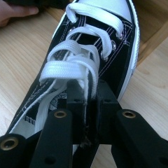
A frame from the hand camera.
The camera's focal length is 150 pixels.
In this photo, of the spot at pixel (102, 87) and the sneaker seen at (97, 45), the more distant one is the sneaker seen at (97, 45).
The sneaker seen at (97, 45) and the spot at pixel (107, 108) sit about 7.0 cm from each other.
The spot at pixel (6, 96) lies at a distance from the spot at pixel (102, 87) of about 19.5 cm.
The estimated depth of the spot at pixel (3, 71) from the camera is 25.0 cm.
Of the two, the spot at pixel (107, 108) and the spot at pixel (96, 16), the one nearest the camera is the spot at pixel (107, 108).
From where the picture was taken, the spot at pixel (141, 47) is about 27.9 cm away.
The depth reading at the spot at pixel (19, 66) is 25.6 cm.
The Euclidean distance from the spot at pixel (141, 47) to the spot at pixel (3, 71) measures 24.4 cm.
